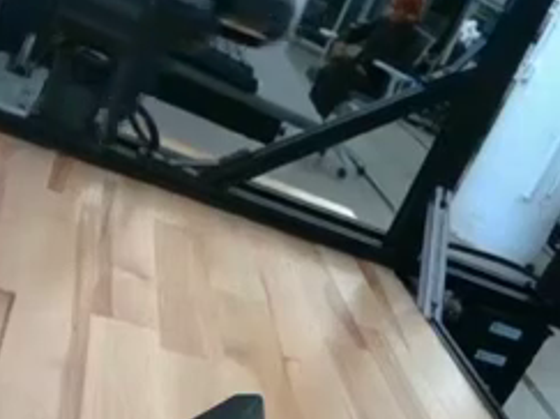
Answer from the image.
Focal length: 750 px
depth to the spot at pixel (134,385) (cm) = 44.1
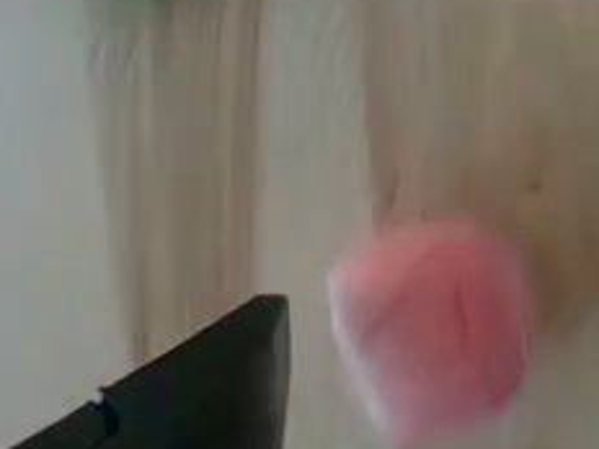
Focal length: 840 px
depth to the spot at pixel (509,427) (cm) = 15.1
